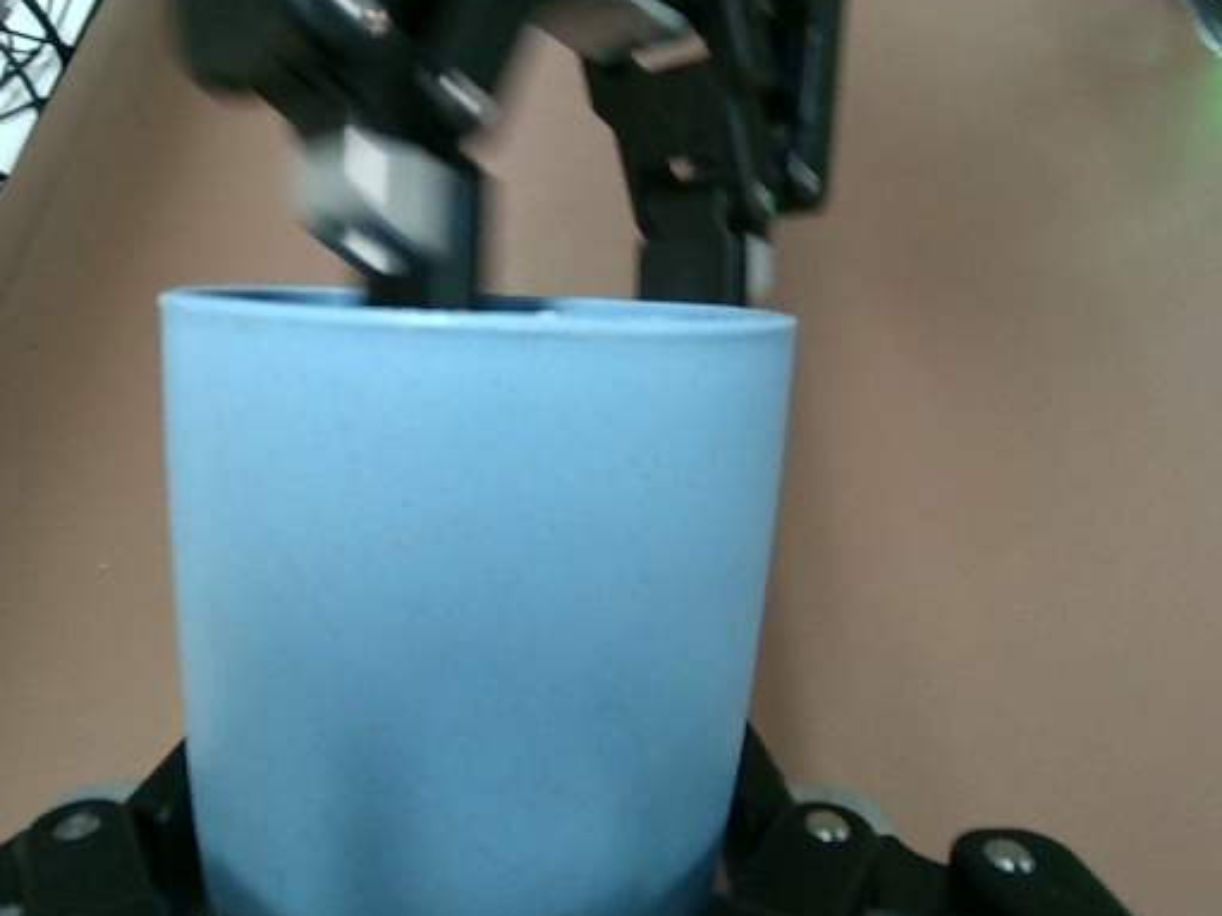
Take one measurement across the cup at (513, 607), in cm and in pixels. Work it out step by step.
Physical size ≈ 6.7 cm
Endpoints: (175, 607), (764, 607)
Apparent size = 764 − 175 = 589 px
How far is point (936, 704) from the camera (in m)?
0.441
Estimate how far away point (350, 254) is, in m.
0.135
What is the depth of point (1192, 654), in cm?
45.3
